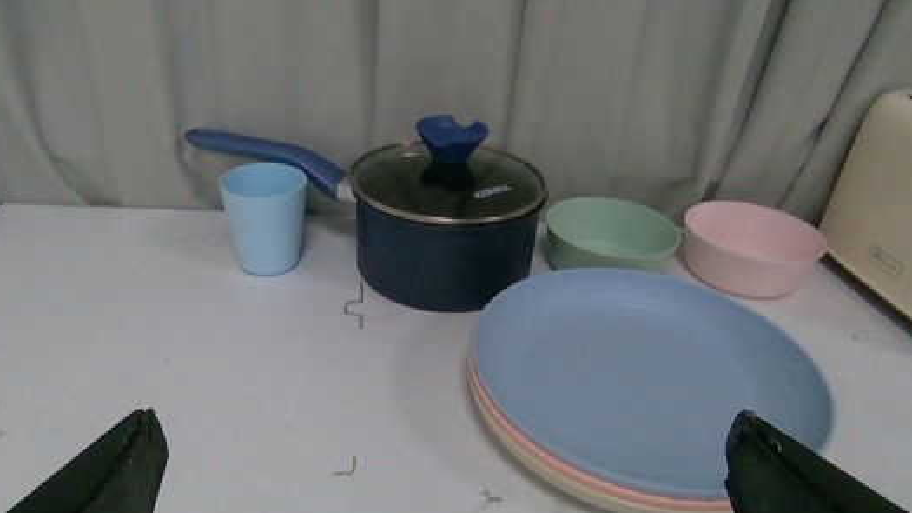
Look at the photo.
the blue plate @ 624,373 left or right of hand ... right
